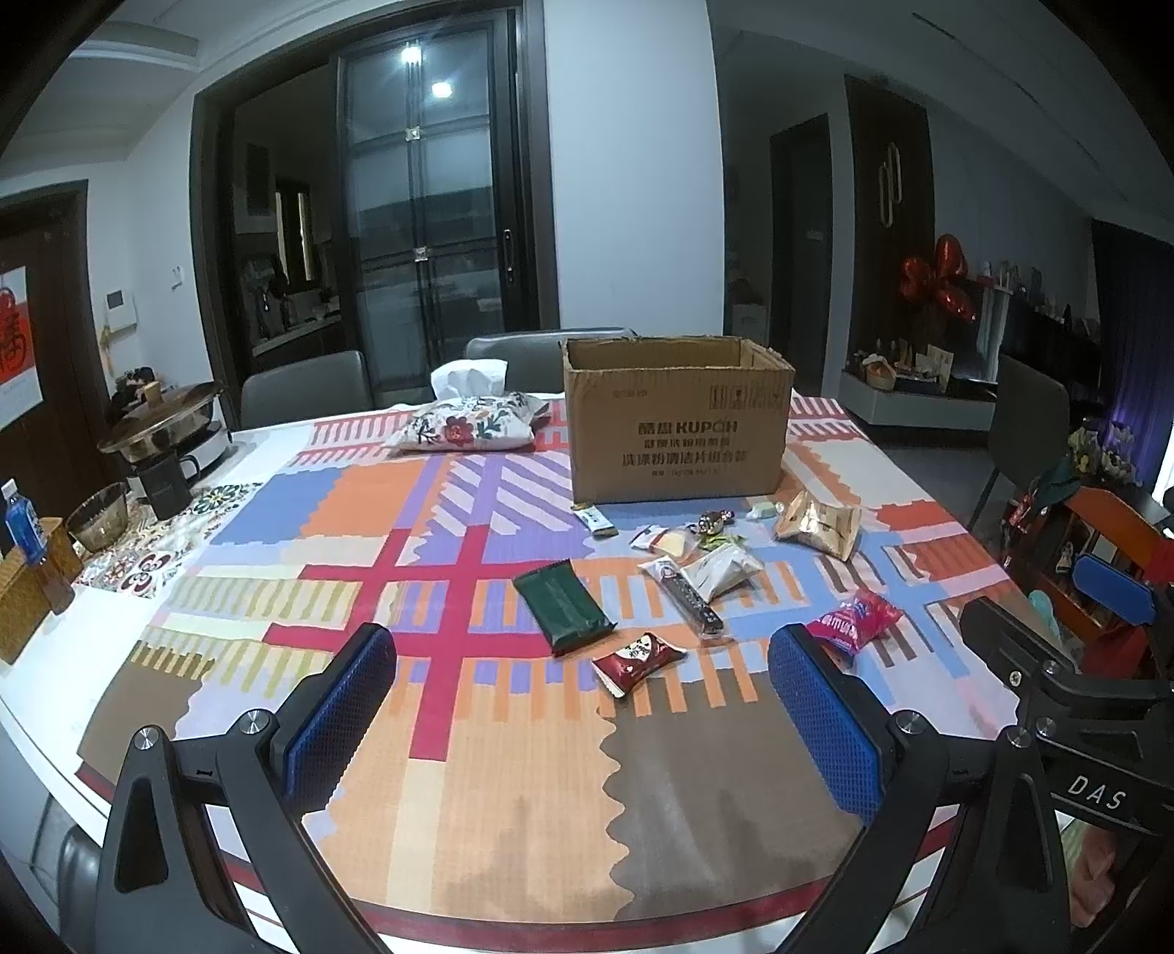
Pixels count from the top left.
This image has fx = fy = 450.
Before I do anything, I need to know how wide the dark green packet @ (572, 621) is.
48 millimeters
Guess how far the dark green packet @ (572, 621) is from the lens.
330 millimeters
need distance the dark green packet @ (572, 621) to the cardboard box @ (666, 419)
219 millimeters
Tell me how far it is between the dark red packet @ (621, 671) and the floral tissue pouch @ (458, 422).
441 millimeters
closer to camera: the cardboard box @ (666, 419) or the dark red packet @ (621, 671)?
The dark red packet
